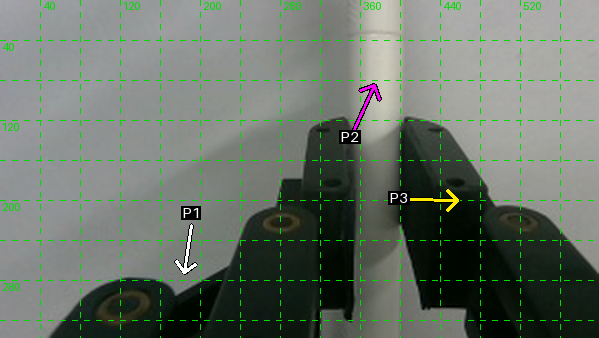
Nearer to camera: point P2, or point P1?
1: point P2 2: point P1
1
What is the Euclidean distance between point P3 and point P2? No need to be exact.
3 centimetres
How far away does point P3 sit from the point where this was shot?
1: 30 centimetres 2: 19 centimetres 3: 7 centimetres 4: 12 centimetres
3
